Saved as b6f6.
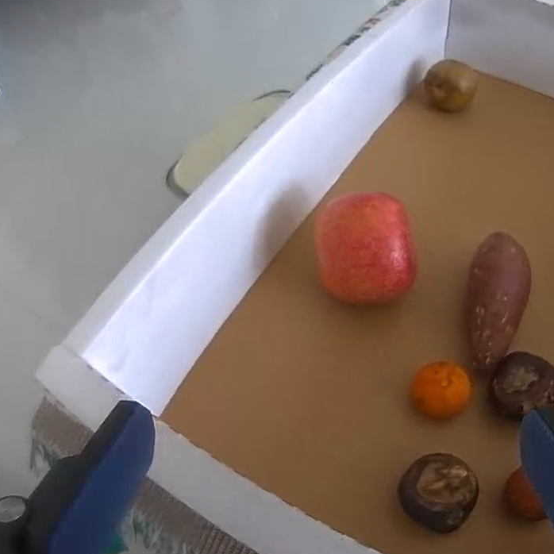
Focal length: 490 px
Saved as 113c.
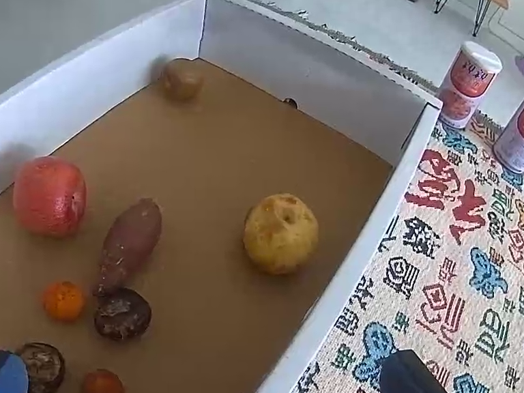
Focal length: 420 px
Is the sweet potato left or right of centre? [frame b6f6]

right

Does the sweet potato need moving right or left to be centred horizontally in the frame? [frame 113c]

right

